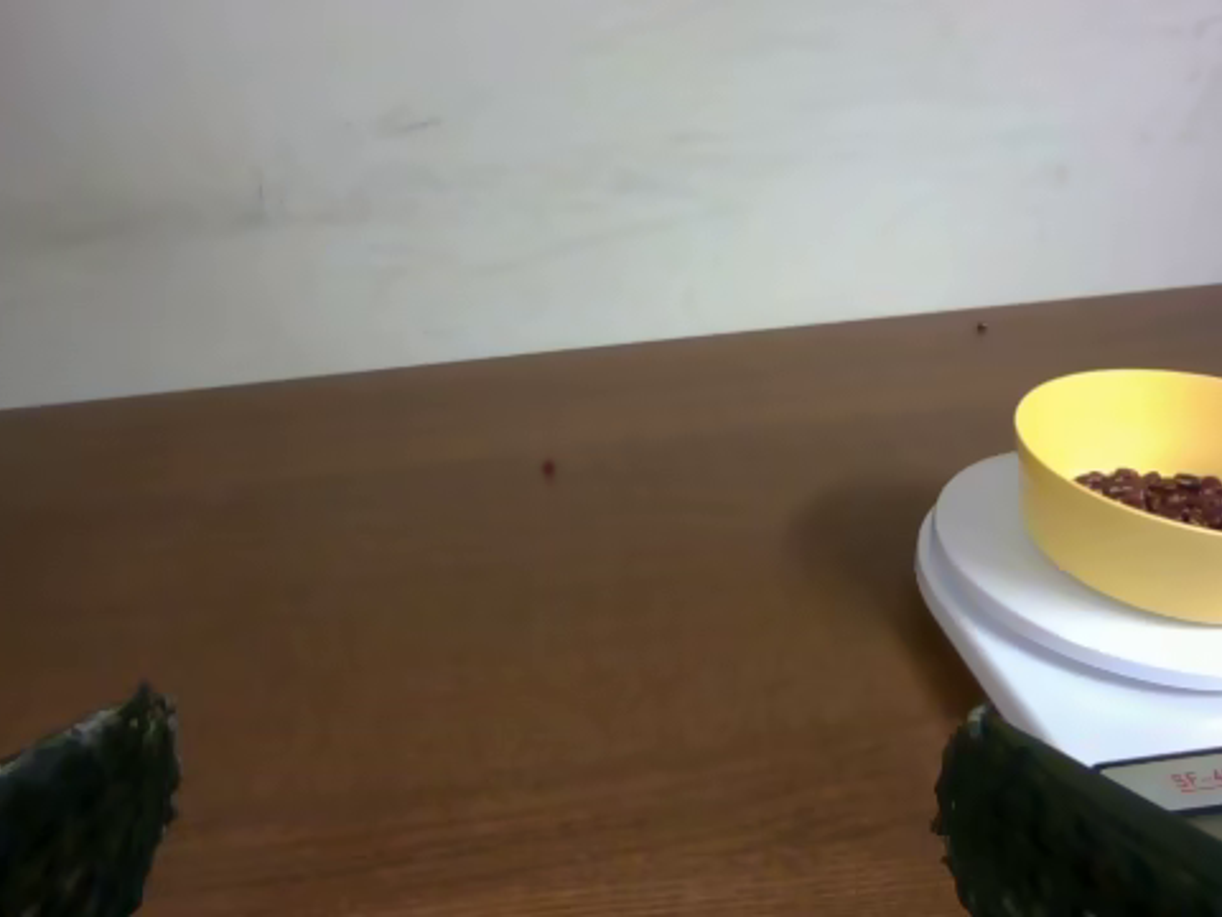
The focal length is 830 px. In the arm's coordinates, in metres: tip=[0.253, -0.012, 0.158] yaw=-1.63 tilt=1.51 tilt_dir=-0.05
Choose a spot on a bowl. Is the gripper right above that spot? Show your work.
Bowl: pixel (1202, 490)
Spot straight below the gripper: below the picture
Gap right in the picture ≈ 0.243 m
Gap up in the picture ≈ 0.212 m
Picture right, in the arm's axes = (cos(yaw), sin(yaw)) = (cos(-1.63), sin(-1.63)) = (-0.059, -0.998)
Picture up, in the arm's axes = (-sin(yaw), cos(yaw)) = (0.998, -0.059)
Move = gap right × picture right + gap up × picture up = 0.243 × (-0.059, -0.998) + 0.212 × (0.998, -0.059) = (0.197, -0.255) m
New position = tip + move = (0.253, -0.012) + (0.197, -0.255) = (0.450, -0.267) m
Length of the move = √(0.197² + (-0.255)²) = 0.322 m
Lined up (within 0.02 m)? 0.322 ≥ 0.02, so no
